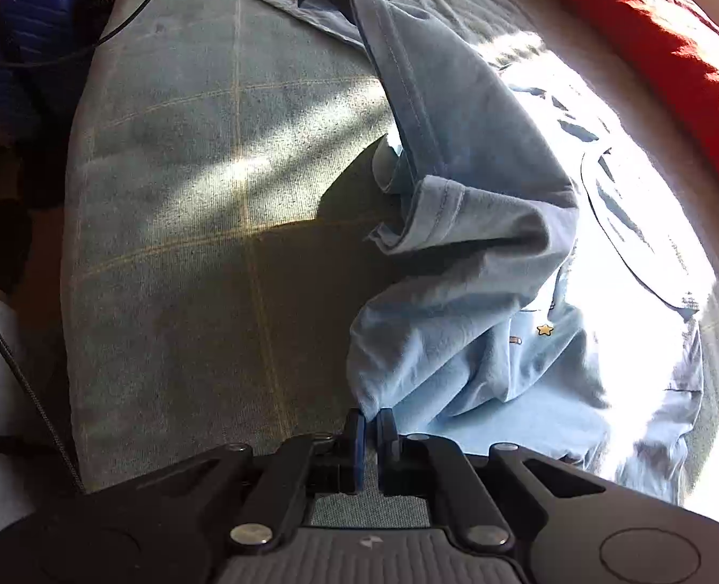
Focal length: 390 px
[request] Depth of the spot at pixel x=369, y=554 from the viewer? I need it in millimetres.
[reply] 50
[request] Which of these is closer to the viewer: the spot at pixel x=582, y=65 or the spot at pixel x=371, y=271?
[reply] spot at pixel x=371, y=271
[request] Distance between the spot at pixel x=582, y=65 and the spot at pixel x=369, y=554 please
I need it in millimetres.
[reply] 645
[request] Which is nearer in depth, the spot at pixel x=673, y=403 or the spot at pixel x=646, y=113?
[reply] spot at pixel x=673, y=403
